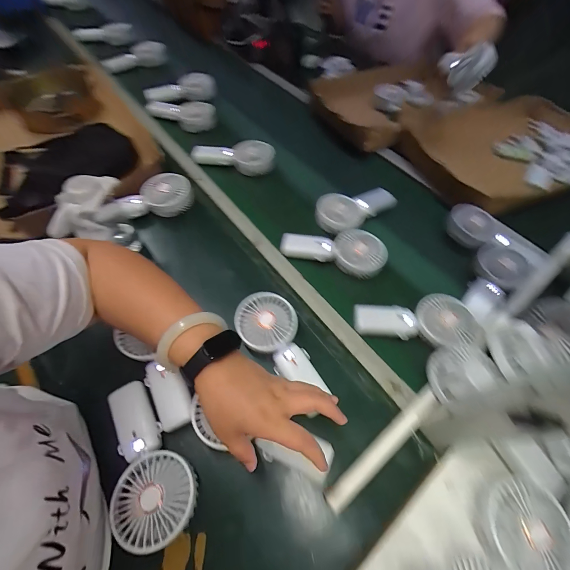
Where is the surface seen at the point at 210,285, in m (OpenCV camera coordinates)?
(-0.129, 0.001, 0.492)

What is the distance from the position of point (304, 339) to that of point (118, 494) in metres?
0.285

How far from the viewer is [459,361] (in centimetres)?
37.3

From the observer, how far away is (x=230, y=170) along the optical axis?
2.203 feet

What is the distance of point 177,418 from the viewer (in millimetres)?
368

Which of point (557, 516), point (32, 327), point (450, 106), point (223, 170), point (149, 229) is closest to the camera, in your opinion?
point (32, 327)

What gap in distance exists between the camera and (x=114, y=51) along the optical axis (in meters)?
0.830

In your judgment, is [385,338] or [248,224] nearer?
[385,338]

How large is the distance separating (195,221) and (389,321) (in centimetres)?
39.4

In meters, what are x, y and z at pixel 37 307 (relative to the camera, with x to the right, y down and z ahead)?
(-0.215, 0.020, 0.246)

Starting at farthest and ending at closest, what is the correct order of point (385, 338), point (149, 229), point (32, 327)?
1. point (149, 229)
2. point (385, 338)
3. point (32, 327)

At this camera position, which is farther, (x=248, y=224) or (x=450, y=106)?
(x=450, y=106)

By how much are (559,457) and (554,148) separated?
81.3 centimetres

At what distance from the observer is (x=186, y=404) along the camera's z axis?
37.3cm

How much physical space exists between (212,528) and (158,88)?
36.74 inches

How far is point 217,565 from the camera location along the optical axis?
0.322 meters

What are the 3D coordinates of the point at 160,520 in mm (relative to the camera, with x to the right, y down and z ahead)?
(-131, 248, 299)

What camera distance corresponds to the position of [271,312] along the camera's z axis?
1.392 feet

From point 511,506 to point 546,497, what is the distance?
0.134 feet

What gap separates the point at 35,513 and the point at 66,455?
43mm

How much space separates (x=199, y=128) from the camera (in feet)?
2.319

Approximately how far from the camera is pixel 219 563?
0.323 metres

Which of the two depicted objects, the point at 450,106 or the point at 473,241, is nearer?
the point at 473,241
